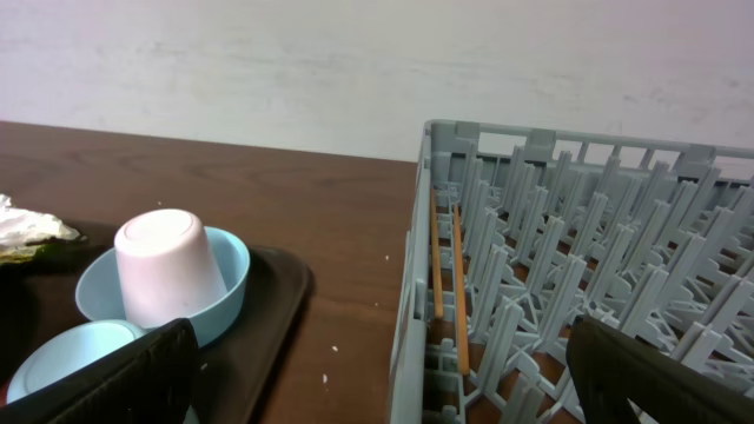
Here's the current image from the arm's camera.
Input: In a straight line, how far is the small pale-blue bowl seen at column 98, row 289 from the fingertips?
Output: Around 27.3cm.
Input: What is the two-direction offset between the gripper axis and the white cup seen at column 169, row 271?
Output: Left by 13.6cm, then down by 7.0cm.
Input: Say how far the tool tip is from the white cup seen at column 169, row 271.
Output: Around 20.6cm.
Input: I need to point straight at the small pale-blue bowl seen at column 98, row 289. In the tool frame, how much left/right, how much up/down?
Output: Left by 20.3cm, then down by 9.7cm.
